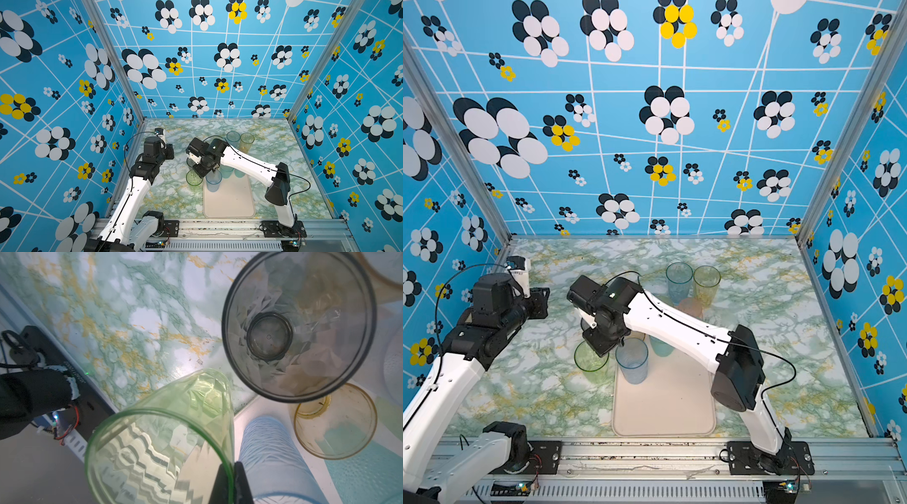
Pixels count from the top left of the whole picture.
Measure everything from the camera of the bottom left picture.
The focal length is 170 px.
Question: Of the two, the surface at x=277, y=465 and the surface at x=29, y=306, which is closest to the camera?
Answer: the surface at x=277, y=465

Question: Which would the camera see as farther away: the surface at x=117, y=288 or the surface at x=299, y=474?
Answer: the surface at x=117, y=288

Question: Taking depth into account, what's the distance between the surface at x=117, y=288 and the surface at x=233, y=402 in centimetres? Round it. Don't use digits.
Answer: twenty-three centimetres

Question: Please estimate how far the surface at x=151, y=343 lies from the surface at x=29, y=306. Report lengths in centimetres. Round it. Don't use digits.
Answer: twenty-one centimetres

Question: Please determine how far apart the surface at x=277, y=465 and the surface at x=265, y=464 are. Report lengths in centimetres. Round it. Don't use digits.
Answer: one centimetre

